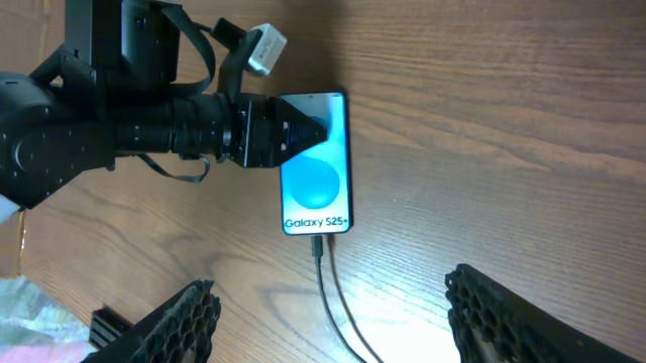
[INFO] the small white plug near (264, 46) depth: 29.6 centimeters
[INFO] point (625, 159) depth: 25.7 centimeters
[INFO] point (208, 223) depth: 47.3 centimeters
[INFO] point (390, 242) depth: 34.7 centimeters
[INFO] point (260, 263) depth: 42.8 centimeters
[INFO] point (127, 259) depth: 56.7 centimeters
